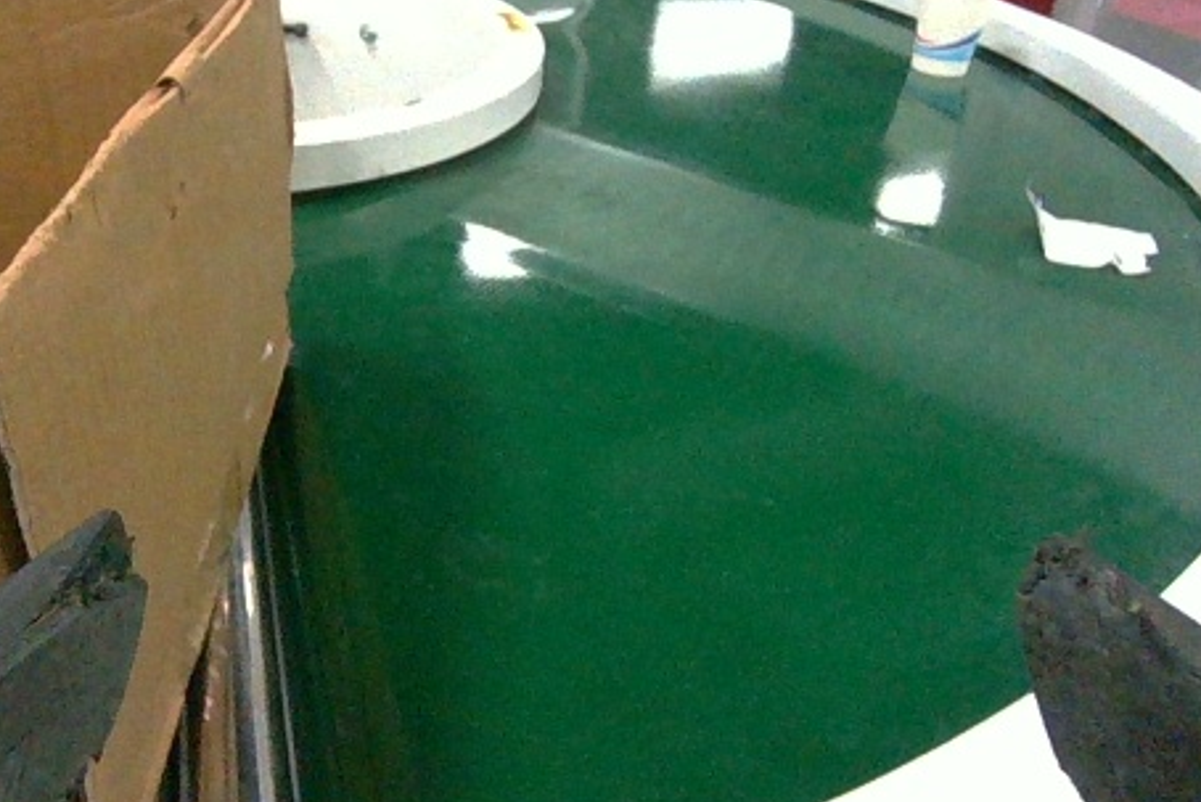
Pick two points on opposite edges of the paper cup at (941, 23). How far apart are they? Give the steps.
True size ~ 6.1 cm
Edge pixels: (917, 19), (982, 32)
Size in pixels = sqrt((982 - 917)**2 + (32 - 19)**2) = 66 px
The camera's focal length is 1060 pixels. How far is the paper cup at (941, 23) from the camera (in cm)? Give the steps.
Depth = focal length * true size / size in pixels = 1060 * 6.1 / 66 = 98.0 cm
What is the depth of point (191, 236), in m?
0.311
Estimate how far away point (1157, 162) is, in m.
0.854
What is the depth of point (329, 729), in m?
0.347
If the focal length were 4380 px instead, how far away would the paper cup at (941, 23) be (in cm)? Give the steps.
Depth = focal length * true size / size in pixels = 4380 * 6.1 / 66 = 404.8 cm
